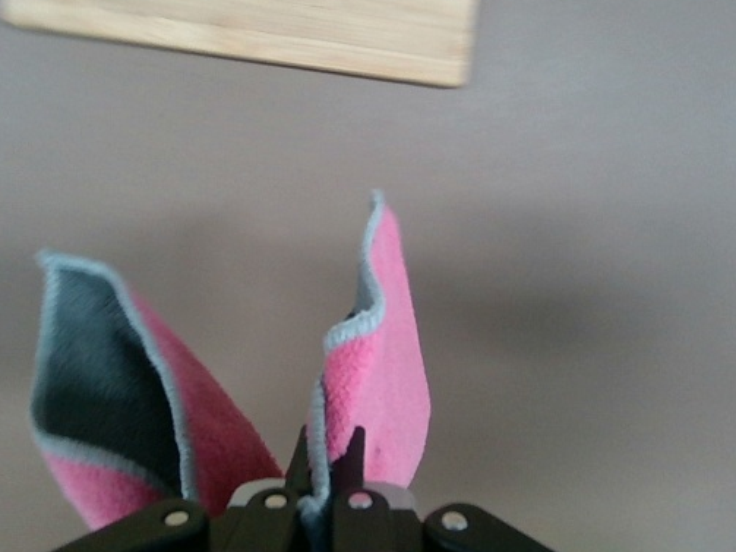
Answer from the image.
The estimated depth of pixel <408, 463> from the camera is 18 cm.
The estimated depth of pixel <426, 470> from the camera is 54 cm.
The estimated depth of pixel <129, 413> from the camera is 17 cm.
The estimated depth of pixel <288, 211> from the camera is 45 cm.
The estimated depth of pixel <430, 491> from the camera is 54 cm.
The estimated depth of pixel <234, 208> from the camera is 44 cm.
